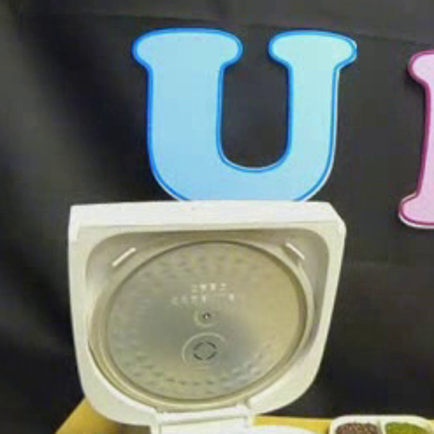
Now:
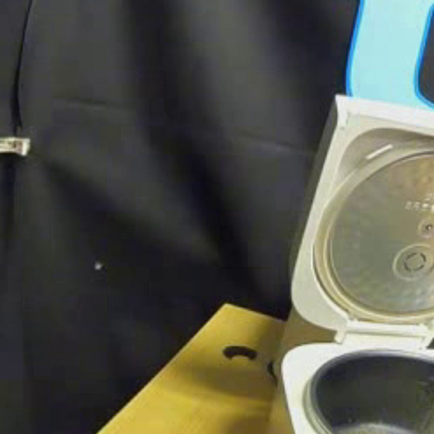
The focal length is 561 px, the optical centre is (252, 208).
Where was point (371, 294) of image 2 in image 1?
[172, 387]
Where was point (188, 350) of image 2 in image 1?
out of view
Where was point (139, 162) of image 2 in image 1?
out of view
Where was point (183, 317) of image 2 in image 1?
[55, 413]
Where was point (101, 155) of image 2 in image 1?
out of view
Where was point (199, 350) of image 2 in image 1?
out of view
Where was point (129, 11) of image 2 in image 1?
out of view
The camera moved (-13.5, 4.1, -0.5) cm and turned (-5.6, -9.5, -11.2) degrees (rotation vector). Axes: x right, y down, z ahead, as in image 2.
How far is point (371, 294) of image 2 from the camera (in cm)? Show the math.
Same point in image 1: (172, 387)
Lens distortion: too large to triangulate
Depth: about 53.5 cm
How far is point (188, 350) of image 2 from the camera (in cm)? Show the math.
Same point in image 1: out of view, so can't triangulate
Depth: about 75.4 cm
